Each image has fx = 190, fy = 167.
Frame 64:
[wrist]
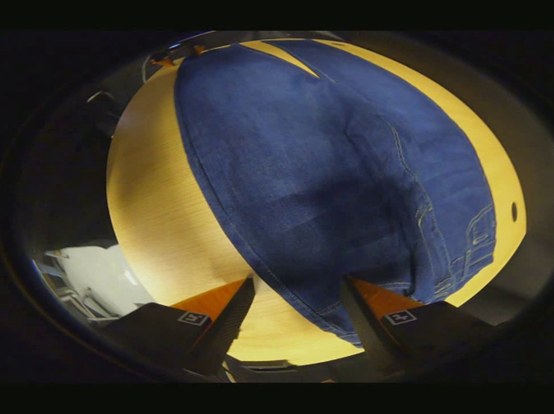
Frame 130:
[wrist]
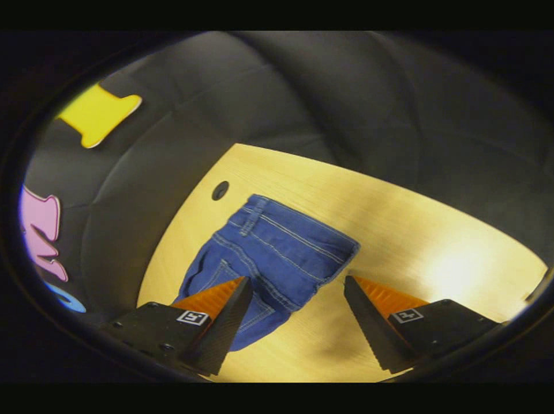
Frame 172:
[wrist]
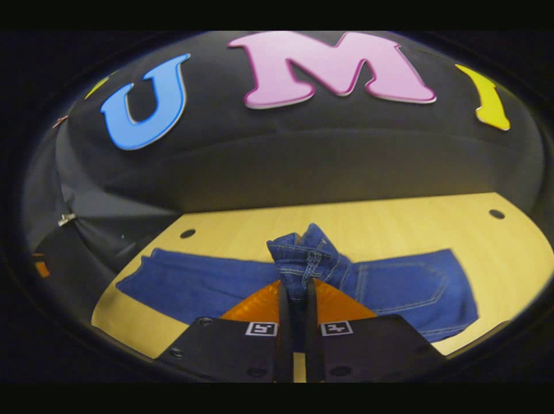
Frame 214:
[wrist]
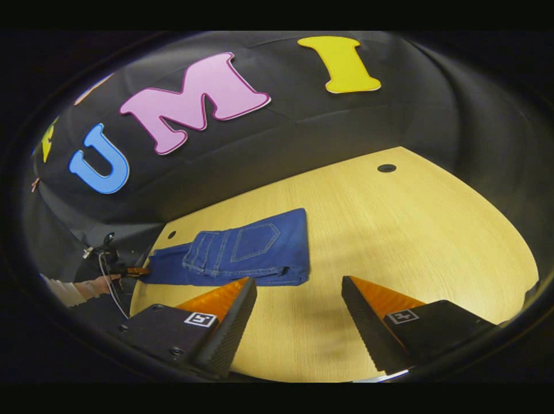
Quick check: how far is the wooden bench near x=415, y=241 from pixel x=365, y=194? ~18 centimetres
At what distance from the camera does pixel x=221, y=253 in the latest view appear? ~43 centimetres
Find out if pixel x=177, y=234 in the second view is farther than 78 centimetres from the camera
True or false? False
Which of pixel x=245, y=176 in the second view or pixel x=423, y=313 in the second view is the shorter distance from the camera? Pixel x=423, y=313 in the second view
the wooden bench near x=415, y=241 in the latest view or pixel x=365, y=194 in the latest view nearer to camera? The wooden bench near x=415, y=241 in the latest view
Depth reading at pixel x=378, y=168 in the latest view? ~43 centimetres
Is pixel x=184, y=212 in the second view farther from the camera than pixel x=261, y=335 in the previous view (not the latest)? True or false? True
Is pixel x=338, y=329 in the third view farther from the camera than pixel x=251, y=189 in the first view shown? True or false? False
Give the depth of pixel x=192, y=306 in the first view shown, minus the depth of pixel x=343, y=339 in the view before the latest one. 4 centimetres
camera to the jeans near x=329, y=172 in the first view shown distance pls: ~15 centimetres
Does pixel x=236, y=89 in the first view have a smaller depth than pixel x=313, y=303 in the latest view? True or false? True
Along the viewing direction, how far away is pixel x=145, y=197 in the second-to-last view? ~66 centimetres
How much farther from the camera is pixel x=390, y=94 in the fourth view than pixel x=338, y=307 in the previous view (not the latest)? 27 centimetres
